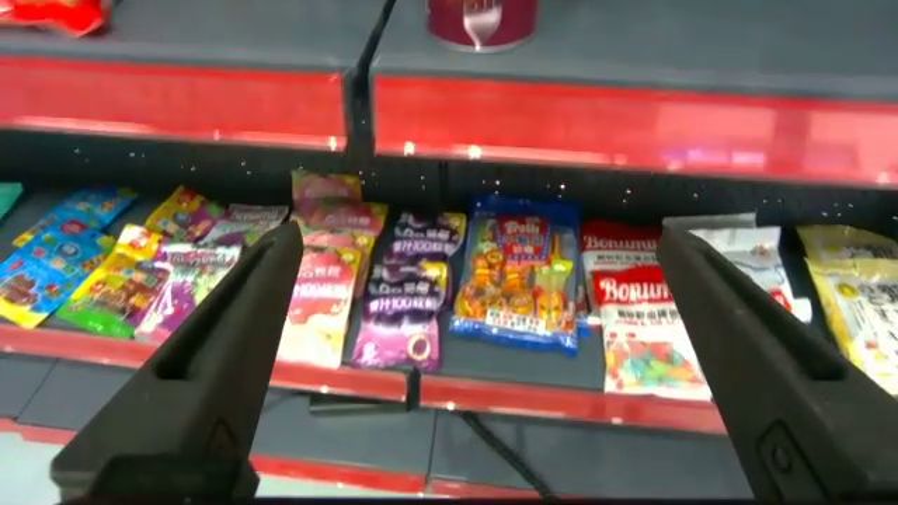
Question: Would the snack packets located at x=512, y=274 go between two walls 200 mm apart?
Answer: yes

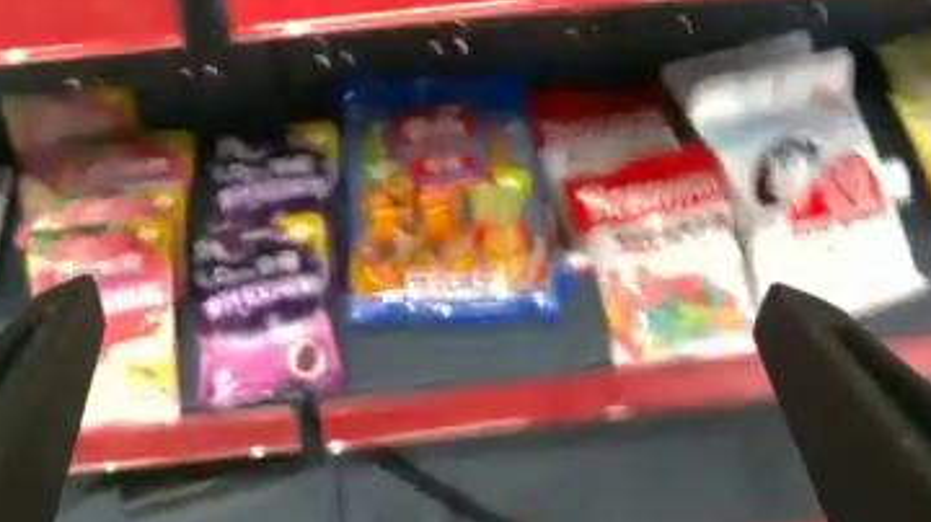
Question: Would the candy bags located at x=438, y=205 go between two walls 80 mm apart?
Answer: no

